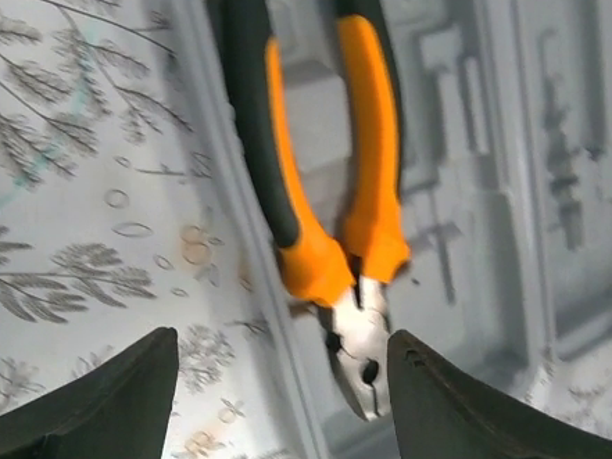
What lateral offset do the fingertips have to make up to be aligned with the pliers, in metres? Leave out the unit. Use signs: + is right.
0.013
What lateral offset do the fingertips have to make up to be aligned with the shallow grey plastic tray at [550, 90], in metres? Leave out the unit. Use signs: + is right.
0.118
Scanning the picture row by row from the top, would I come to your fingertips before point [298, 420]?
yes
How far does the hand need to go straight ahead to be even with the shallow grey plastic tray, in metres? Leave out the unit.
0.133
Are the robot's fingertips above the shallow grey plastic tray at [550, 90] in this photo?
no
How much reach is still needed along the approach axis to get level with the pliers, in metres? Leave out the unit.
0.035
